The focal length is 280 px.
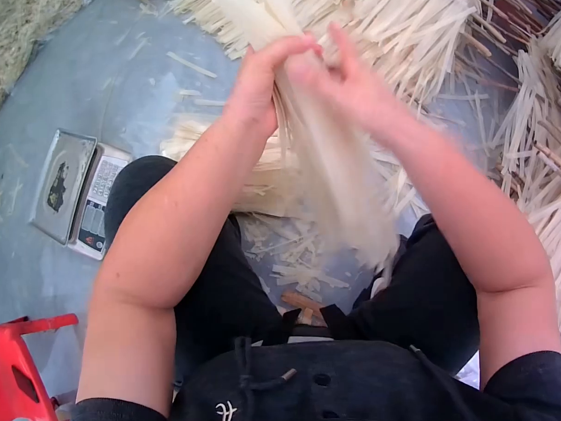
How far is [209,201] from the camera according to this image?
24.1 cm

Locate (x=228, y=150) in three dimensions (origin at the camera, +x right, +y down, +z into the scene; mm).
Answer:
(-48, -53, 248)

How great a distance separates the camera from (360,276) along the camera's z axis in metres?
0.715

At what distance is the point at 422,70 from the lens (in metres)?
0.722

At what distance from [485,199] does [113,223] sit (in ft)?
1.250

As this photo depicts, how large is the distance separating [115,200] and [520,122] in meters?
1.045

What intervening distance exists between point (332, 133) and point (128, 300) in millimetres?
245

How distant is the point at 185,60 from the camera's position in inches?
33.55

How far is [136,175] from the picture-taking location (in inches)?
11.84

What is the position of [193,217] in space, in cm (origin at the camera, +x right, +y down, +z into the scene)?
(-7.5, 0.7, 23.6)

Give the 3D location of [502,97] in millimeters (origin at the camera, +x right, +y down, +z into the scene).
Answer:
(886, -445, 808)

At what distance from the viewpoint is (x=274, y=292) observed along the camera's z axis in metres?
0.718

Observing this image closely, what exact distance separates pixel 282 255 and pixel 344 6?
79.1 cm

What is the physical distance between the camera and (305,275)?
73.2cm

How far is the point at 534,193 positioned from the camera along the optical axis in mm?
608

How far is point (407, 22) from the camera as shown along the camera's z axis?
656 millimetres
